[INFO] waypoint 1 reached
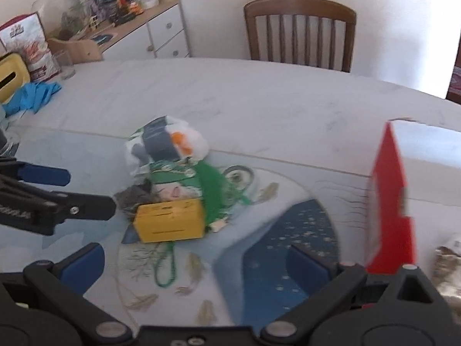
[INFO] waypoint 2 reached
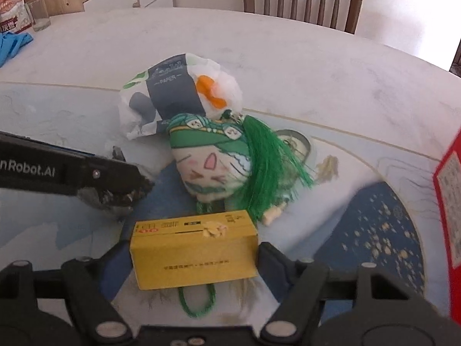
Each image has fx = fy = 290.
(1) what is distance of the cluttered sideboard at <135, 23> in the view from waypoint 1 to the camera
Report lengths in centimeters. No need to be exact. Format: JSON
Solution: {"estimate_cm": 97}
